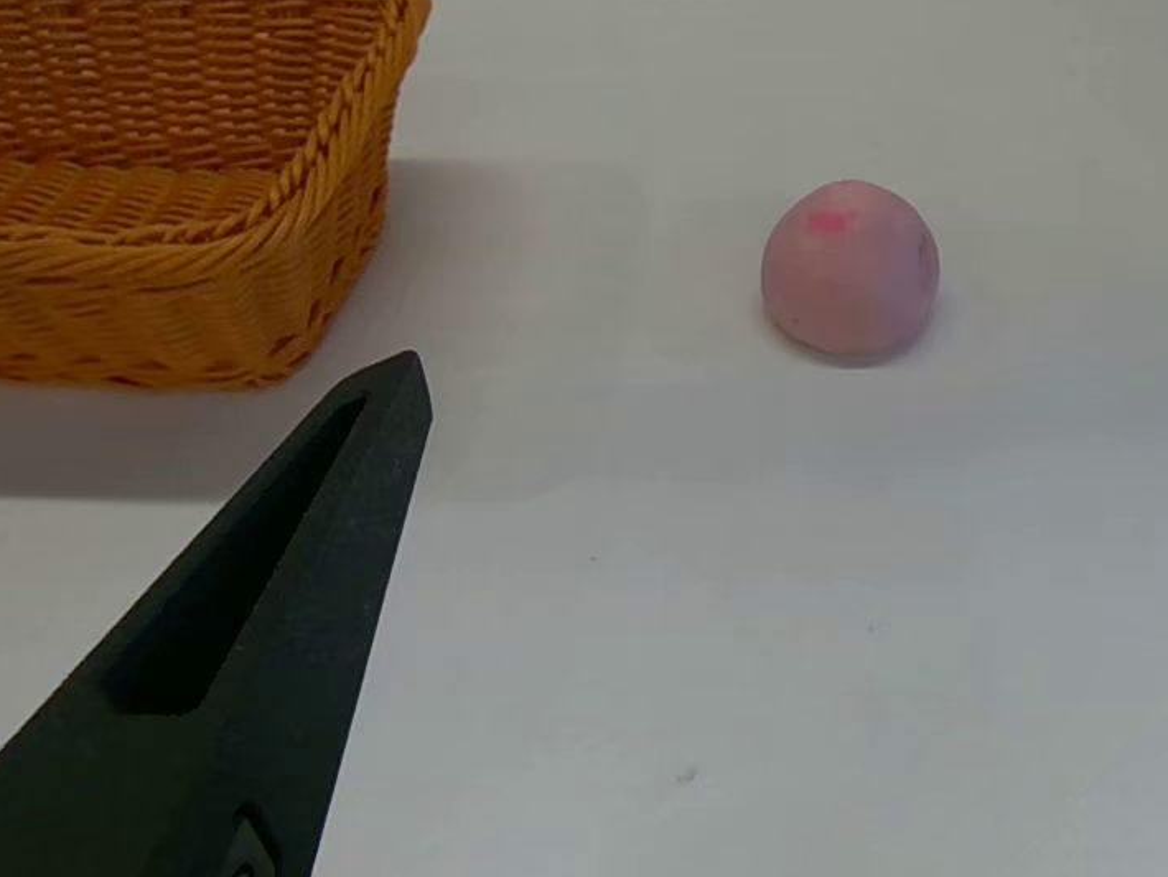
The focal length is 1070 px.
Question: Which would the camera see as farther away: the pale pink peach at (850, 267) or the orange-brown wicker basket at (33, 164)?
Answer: I'd go with the orange-brown wicker basket.

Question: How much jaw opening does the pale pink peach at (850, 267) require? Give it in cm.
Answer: Roughly 6.2 cm.

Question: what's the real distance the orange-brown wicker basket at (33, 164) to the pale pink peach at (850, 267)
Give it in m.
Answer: It's about 0.372 m.

